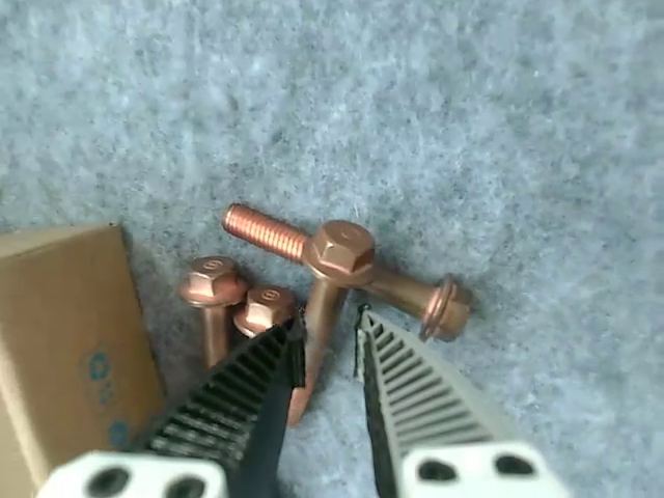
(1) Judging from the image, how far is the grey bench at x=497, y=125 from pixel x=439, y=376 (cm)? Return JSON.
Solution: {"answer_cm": 6.8}
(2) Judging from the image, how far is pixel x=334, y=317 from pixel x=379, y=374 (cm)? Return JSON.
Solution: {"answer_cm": 3.0}
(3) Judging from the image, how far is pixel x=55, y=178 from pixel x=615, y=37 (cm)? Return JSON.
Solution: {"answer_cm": 16.6}
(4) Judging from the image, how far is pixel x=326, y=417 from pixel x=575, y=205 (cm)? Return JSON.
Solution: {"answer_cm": 10.2}
